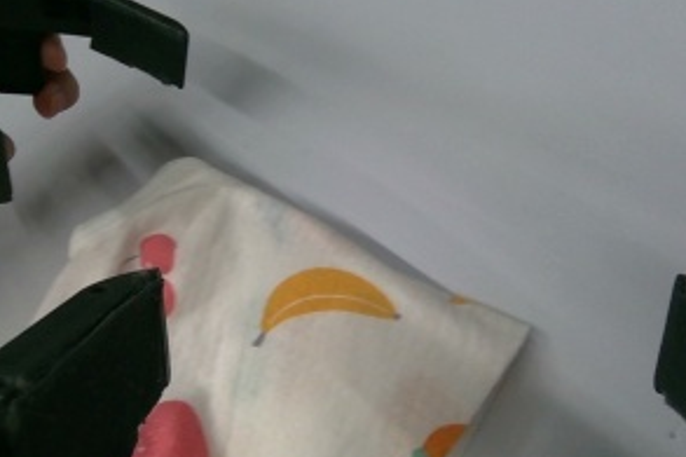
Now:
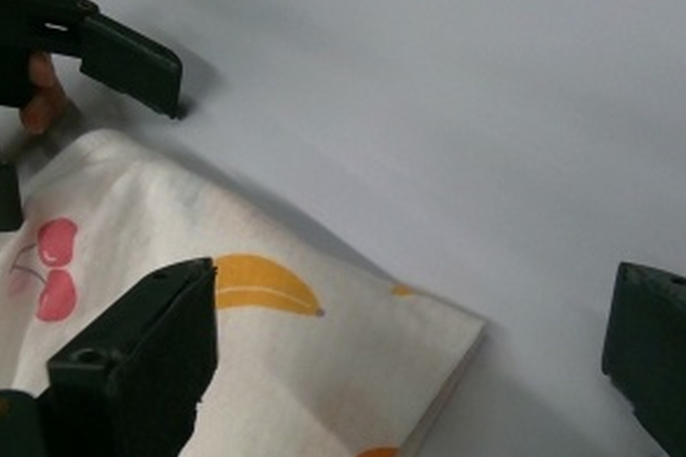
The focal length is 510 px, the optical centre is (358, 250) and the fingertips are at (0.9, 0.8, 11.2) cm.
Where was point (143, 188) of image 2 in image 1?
[233, 210]
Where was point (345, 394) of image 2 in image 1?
[421, 382]
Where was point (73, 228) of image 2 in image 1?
[172, 243]
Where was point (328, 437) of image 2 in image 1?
[407, 417]
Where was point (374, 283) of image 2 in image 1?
[436, 294]
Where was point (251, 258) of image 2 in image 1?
[335, 272]
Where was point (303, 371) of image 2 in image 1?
[383, 364]
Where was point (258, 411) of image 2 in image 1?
[344, 397]
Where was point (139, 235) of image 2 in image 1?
[228, 250]
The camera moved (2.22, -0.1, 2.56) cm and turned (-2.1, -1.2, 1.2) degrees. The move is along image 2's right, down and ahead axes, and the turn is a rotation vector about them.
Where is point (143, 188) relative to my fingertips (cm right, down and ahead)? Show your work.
Same point in image 1: (233, 210)
Lens distortion: small
Without the rotation = (233, 210) rotated by (2.1, 1.2, -1.2) degrees = (243, 194)
Disparity in x = 243 - 143 = 100 px
Pixels from centre = 243 - 358 = -115 px
Depth = (focal length * move right - pixels from centre * move ahead) / disparity = (510 * 2.22 - (-115) * 2.56) / 100 = (1132.2 - (-294.4)) / 100 = 1426.6 / 100 = 14.3 cm
Right of the camera = (x - centre x) * depth / focal length = (143 - 358) * 14.3 / 510 = -6.0 cm
Down from the camera = (y - centre y) * depth / focal length = (188 - 250) * 14.3 / 510 = -1.7 cm
From the fingertips = (right, down, depth) - fingertips = (-6.0, -1.7, 14.3) - (0.9, 0.8, 11.2) = (-6.9, -2.5, 3.1) cm
If I closed now, would that point be between the fingertips? no
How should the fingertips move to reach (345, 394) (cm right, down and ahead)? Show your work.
Same point in image 1: (421, 382)
Lens distortion: small
Without the rotation = (421, 382) rotated by (2.1, 1.2, -1.2) degrees = (434, 361)
Disparity in x = 434 - 345 = 89 px
Pixels from centre = 434 - 358 = 76 px
Depth = (focal length * move right - pixels from centre * move ahead) / disparity = (510 * 2.22 - 76 * 2.56) / 89 = (1132.2 - 194.56) / 89 = 937.64 / 89 = 10.5 cm
Right of the camera = (x - centre x) * depth / focal length = (345 - 358) * 10.5 / 510 = -0.3 cm
Down from the camera = (y - centre y) * depth / focal length = (394 - 250) * 10.5 / 510 = 3.0 cm
From the fingertips = (right, down, depth) - fingertips = (-0.3, 3.0, 10.5) - (0.9, 0.8, 11.2) = (-1.2, 2.2, -0.7) cm
If I closed now, would that point be between the fingertips? no
